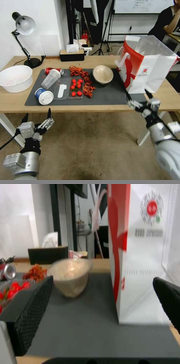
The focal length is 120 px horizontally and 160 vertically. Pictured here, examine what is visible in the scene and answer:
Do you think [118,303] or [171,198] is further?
[118,303]

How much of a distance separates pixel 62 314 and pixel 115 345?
6.24 inches

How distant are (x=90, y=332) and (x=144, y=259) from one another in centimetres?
15.8

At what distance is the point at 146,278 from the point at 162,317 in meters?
0.078

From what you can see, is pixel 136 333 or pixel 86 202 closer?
pixel 136 333

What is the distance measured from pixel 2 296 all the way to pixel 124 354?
1.242ft

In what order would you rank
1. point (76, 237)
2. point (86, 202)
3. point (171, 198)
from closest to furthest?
point (171, 198), point (76, 237), point (86, 202)

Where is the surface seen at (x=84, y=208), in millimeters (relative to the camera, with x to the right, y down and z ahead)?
(-111, -1060, 2603)

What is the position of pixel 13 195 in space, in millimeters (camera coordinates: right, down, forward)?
(-494, -381, 779)

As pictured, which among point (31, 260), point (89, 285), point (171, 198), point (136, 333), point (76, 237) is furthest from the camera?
point (76, 237)

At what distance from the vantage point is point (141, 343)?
0.745ft

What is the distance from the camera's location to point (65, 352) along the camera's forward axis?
0.733 ft

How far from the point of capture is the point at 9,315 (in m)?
0.072

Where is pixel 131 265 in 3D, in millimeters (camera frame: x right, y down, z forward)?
(84, -13, 240)

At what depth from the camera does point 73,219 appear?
53.10 inches

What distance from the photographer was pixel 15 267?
738 mm

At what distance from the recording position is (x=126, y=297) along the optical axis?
25.6 centimetres

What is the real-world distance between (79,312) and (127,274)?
0.151m

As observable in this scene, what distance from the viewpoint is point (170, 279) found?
0.241 meters

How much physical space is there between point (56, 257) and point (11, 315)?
68.6 centimetres

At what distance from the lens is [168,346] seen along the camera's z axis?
0.709 feet

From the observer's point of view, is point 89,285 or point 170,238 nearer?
point 170,238

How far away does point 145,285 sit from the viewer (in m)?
0.247
